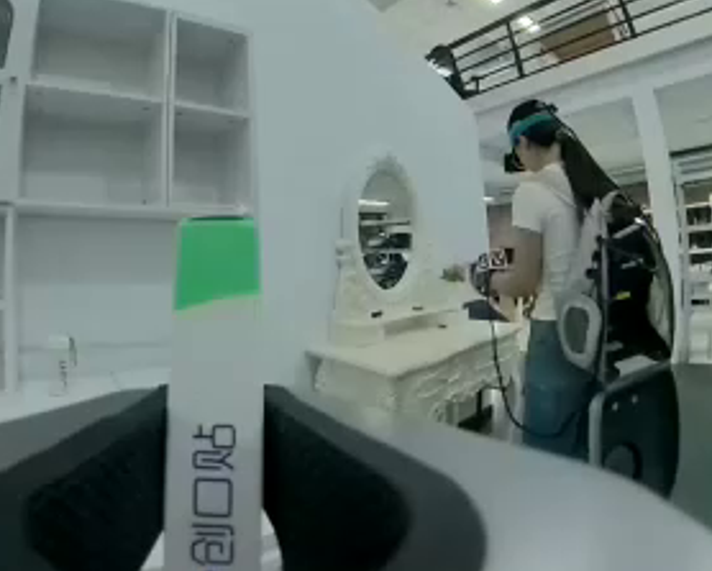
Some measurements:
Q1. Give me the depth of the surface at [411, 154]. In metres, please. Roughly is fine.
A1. 2.16 metres

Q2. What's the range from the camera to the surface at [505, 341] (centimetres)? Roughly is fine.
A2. 193 centimetres

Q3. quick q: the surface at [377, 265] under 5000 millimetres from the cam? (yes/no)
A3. yes

